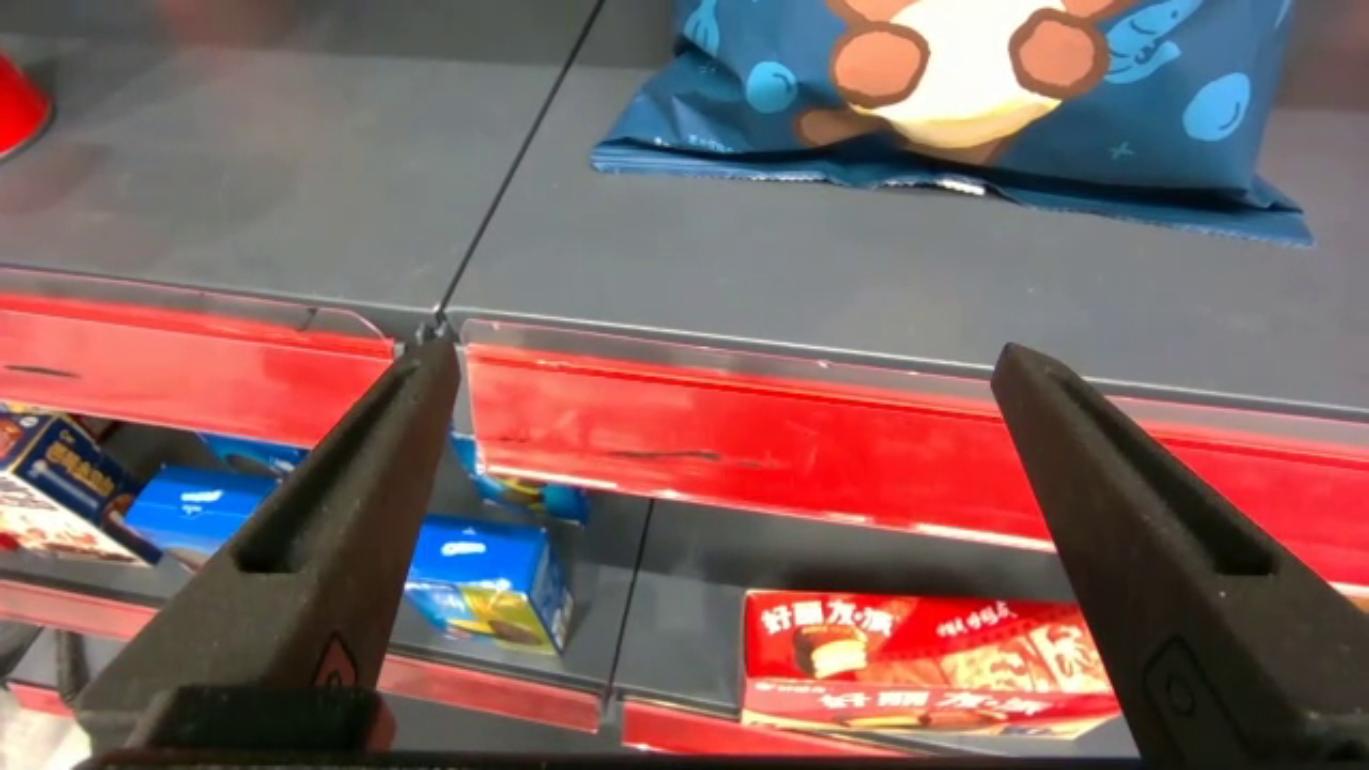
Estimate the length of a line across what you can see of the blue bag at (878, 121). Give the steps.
Physical span ≈ 17.6 cm
Opposite edges: (619, 121), (1265, 121)
Span in the image = 1265 - 619 = 646 px
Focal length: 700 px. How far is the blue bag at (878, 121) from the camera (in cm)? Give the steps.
Depth = focal length * physical span / span in the image = 700 * 17.6 / 646 = 19.1 cm
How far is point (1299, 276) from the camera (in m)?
0.187
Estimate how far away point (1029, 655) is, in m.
0.416
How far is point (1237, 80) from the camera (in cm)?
16.7
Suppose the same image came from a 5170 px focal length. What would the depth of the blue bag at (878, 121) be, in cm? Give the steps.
Depth = focal length * physical span / span in the image = 5170 * 17.6 / 646 = 140.9 cm
